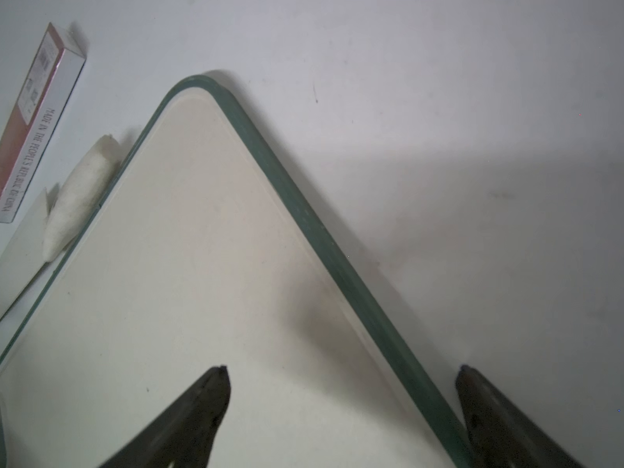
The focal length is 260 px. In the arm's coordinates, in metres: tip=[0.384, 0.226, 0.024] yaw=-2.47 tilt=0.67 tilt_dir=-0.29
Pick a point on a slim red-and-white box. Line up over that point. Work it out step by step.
Slim red-and-white box: at (27, 121)
Spot straight below the gripper: (353, 362)
Gap right in the picture ~ -0.325 m
Gap up in the picture ~ 0.156 m
Picture right, in the arm's axes = (cos(yaw), sin(yaw)) = (cos(-2.47), sin(-2.47)) = (-0.783, -0.622)
Picture up, in the arm's axes = (-sin(yaw), cos(yaw)) = (0.622, -0.783)
Move = gap right * picture right + gap up * picture up = -0.325 * (-0.783, -0.622) + 0.156 * (0.622, -0.783) = (0.352, 0.080) m
Target = tip + move = (0.384, 0.226) + (0.352, 0.080) = (0.736, 0.306) m
Length of the move = sqrt(0.352**2 + 0.080**2) = 0.361 m
Already lined up (within 0.02 m)? 0.361 >= 0.02, so no
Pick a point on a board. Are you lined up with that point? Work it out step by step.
Board: at (202, 284)
Spot straight below the gripper: (353, 362)
Gap right in the picture ~ -0.091 m
Gap up in the picture ~ 0.026 m
Picture right, in the arm's axes = (cos(yaw), sin(yaw)) = (cos(-2.47), sin(-2.47)) = (-0.783, -0.622)
Picture up, in the arm's axes = (-sin(yaw), cos(yaw)) = (0.622, -0.783)
Move = gap right * picture right + gap up * picture up = -0.091 * (-0.783, -0.622) + 0.026 * (0.622, -0.783) = (0.087, 0.036) m
Target = tip + move = (0.384, 0.226) + (0.087, 0.036) = (0.471, 0.262) m
Length of the move = sqrt(0.087**2 + 0.036**2) = 0.094 m
Lined up (within 0.02 m)? 0.094 >= 0.02, so no
